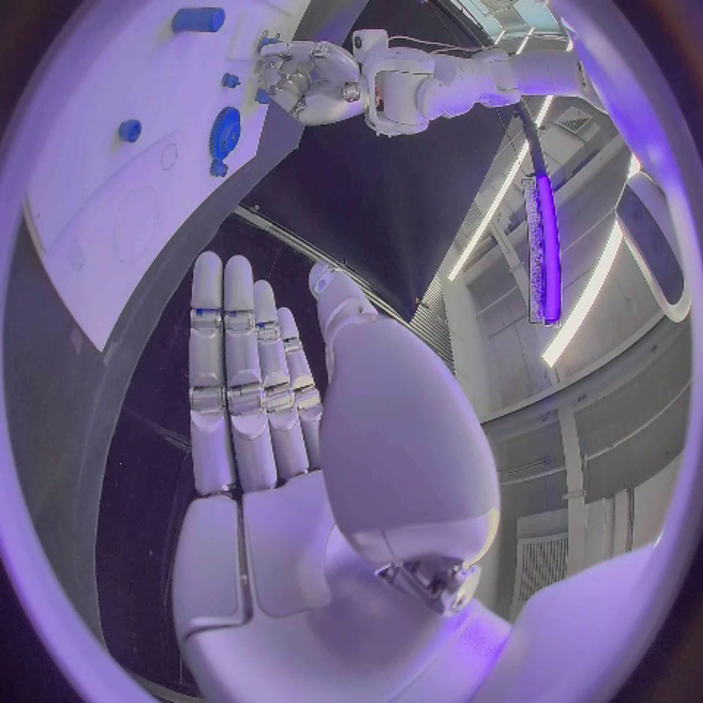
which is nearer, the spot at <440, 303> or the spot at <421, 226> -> The spot at <421, 226>
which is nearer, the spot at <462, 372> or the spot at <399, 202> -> The spot at <399, 202>
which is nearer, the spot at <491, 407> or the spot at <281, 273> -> The spot at <281, 273>
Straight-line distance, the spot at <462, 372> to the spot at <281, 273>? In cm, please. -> 170.8 cm
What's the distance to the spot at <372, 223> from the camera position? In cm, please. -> 106.0 cm
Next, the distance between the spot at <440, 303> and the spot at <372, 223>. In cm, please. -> 114.9 cm
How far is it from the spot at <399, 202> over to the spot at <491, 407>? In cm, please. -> 206.0 cm
